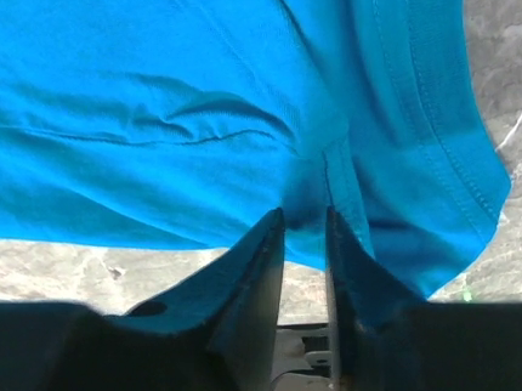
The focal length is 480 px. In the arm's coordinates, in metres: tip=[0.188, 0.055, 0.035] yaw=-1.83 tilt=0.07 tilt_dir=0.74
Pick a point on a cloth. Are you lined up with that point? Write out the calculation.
Cloth: pixel (169, 55)
Spot straight below the gripper: (308, 172)
Error right in the image ≈ -0.040 m
Error up in the image ≈ 0.042 m
Image right, in the arm's axes = (cos(yaw), sin(yaw)) = (cos(-1.83), sin(-1.83)) = (-0.256, -0.967)
Image up, in the arm's axes = (-sin(yaw), cos(yaw)) = (0.967, -0.256)
Move = error right × image right + error up × image up = -0.040 × (-0.256, -0.967) + 0.042 × (0.967, -0.256) = (0.051, 0.028) m
Target = tip + move = (0.188, 0.055) + (0.051, 0.028) = (0.239, 0.083) m
Length of the move = √(0.051² + 0.028²) = 0.058 m
Lined up (within 0.02 m)? 0.058 ≥ 0.02, so no
